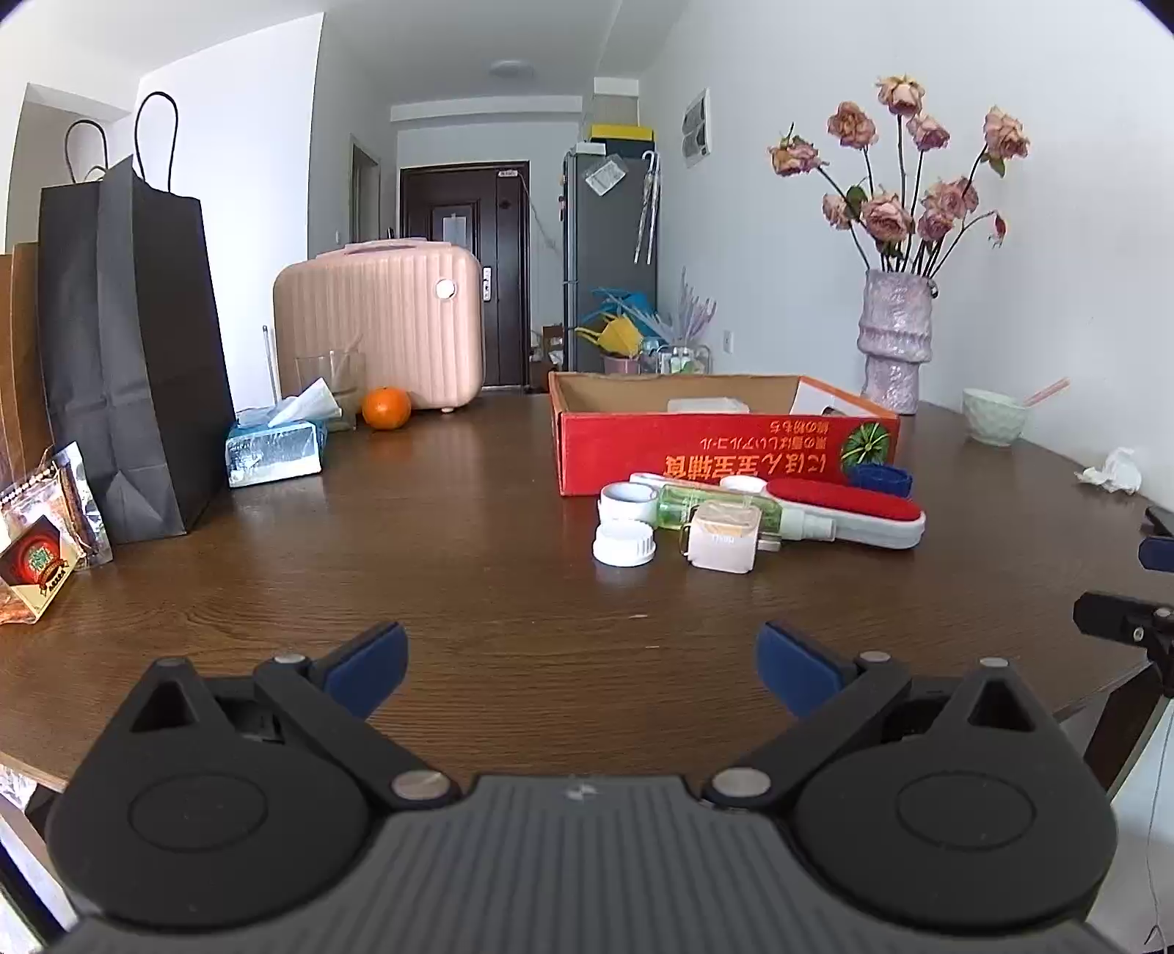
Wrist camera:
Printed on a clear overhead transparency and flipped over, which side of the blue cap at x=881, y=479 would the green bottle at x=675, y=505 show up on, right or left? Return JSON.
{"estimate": "right"}
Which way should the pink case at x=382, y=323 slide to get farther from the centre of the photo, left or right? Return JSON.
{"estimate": "left"}
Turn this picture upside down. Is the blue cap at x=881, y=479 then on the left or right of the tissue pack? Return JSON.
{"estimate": "left"}
